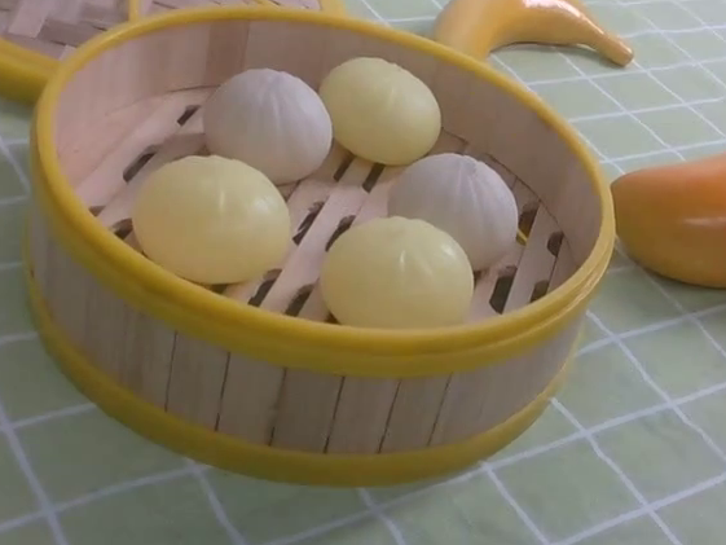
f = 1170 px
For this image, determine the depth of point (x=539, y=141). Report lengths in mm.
512 mm
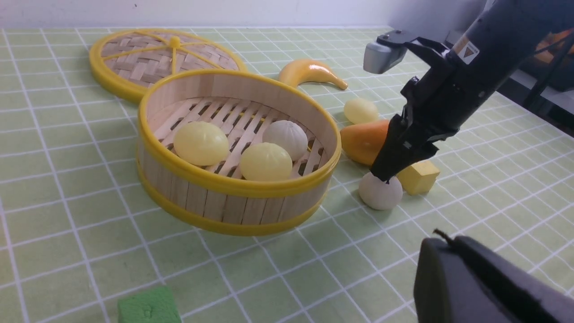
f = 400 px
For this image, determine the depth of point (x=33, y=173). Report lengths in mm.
394 mm
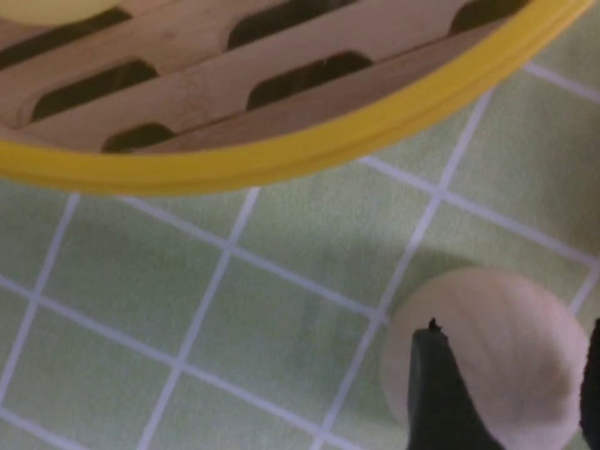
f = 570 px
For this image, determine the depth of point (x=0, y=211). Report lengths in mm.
176 mm
